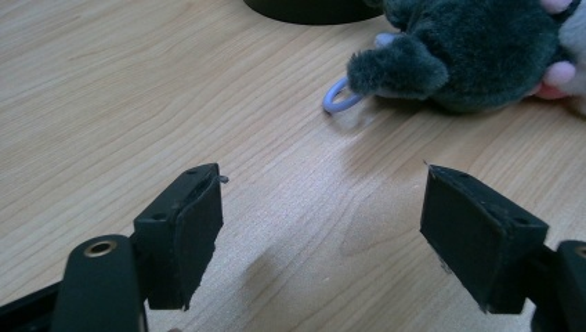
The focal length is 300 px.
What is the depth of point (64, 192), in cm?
14.7
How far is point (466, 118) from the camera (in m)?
0.149
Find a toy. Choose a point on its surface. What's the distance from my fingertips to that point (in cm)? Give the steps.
Where the fingertips would meet: at (318, 186), depth ≈ 11.4 cm
Toy: at (469, 58), depth ≈ 12.0 cm
Forward = object depth − fingertip depth = 12.0 − 11.4 = 0.6 cm
Right of the fingertips ≈ 6.1 cm
Down from the fingertips ≈ -5.1 cm
Distance = √(forward² + right² + down²) = √(0.6² + 6.1² + (-5.1)²) = 8.0 cm
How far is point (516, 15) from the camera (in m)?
0.116
